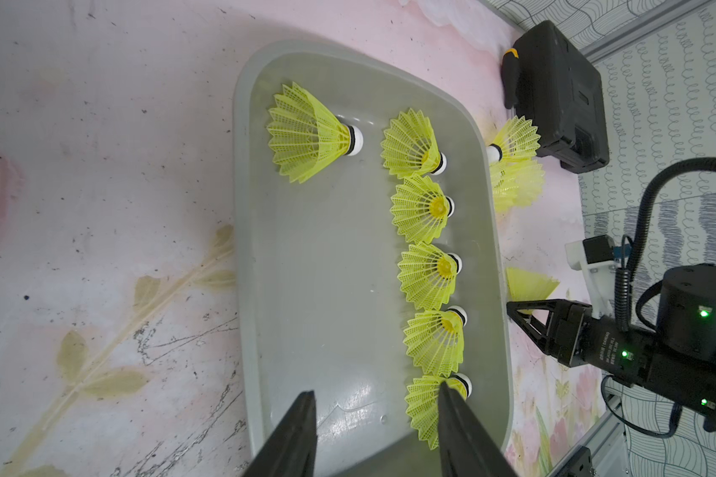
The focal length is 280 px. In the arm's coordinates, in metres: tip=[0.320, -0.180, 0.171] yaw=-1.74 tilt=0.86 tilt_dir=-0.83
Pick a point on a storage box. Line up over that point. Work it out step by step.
Storage box: pixel (242, 219)
Spot straight below the gripper: (262, 348)
Offset right in the picture ≈ -0.031 m
Offset up in the picture ≈ 0.076 m
Picture right, in the arm's axes = (cos(yaw), sin(yaw)) = (cos(-1.74), sin(-1.74)) = (-0.168, -0.986)
Picture up, in the arm's axes = (-sin(yaw), cos(yaw)) = (0.986, -0.168)
Move = offset right × picture right + offset up × picture up = -0.031 × (-0.168, -0.986) + 0.076 × (0.986, -0.168) = (0.080, 0.018) m
New position = tip + move = (0.320, -0.180) + (0.080, 0.018) = (0.400, -0.162) m
Distance to move = √(0.080² + 0.018²) = 0.082 m
Lined up before the move (within 0.02 m)? 0.082 ≥ 0.02, so no
